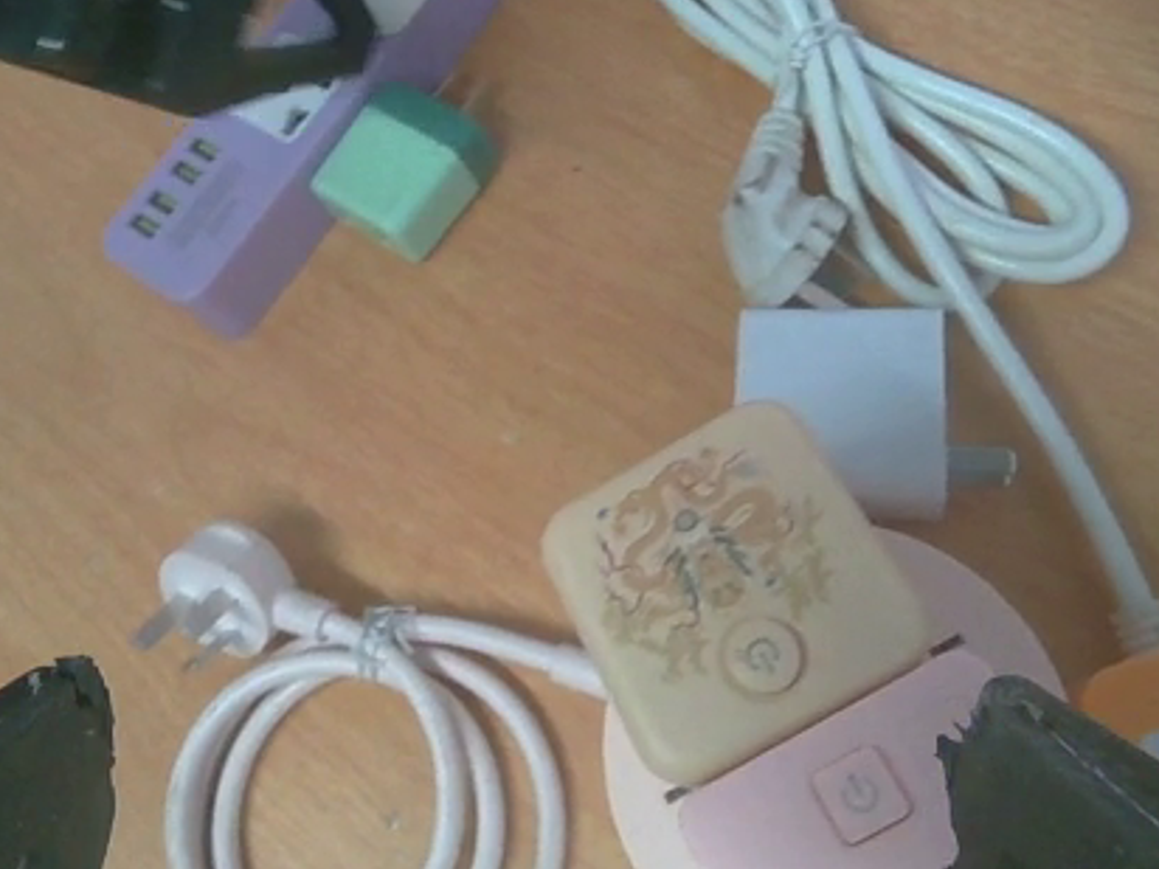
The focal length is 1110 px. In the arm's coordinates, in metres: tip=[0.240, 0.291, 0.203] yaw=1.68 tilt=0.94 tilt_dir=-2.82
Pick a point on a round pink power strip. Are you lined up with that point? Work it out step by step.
Round pink power strip: at (870, 859)
Where the gripper would land if lowered straight down: (706, 811)
Error right in the image ~ 0.025 m
Error up in the image ~ -0.008 m
Image right, in the arm's axes = (cos(yaw), sin(yaw)) = (cos(1.68), sin(1.68)) = (-0.109, 0.994)
Image up, in the arm's axes = (-sin(yaw), cos(yaw)) = (-0.994, -0.109)
Move = error right * image right + error up * image up = 0.025 * (-0.109, 0.994) + (-0.008) * (-0.994, -0.109) = (0.005, 0.026) m
Goal = tip + move = (0.240, 0.291) + (0.005, 0.026) = (0.245, 0.317) m
Length of the move = sqrt(0.005**2 + 0.026**2) = 0.026 m
Lined up (within 0.02 m)? 0.026 >= 0.02, so no
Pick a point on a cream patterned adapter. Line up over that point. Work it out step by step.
Cream patterned adapter: at (735, 577)
Where the gripper would land if lowered straight down: (706, 811)
Error right in the image ~ 0.008 m
Error up in the image ~ 0.039 m
Image right, in the arm's axes = (cos(yaw), sin(yaw)) = (cos(1.68), sin(1.68)) = (-0.109, 0.994)
Image up, in the arm's axes = (-sin(yaw), cos(yaw)) = (-0.994, -0.109)
Move = error right * image right + error up * image up = 0.008 * (-0.109, 0.994) + 0.039 * (-0.994, -0.109) = (-0.040, 0.004) m
Goal = tip + move = (0.240, 0.291) + (-0.040, 0.004) = (0.200, 0.295) m
Length of the move = sqrt((-0.040)**2 + 0.004**2) = 0.040 m
Lined up already (within 0.02 m)? 0.040 >= 0.02, so no
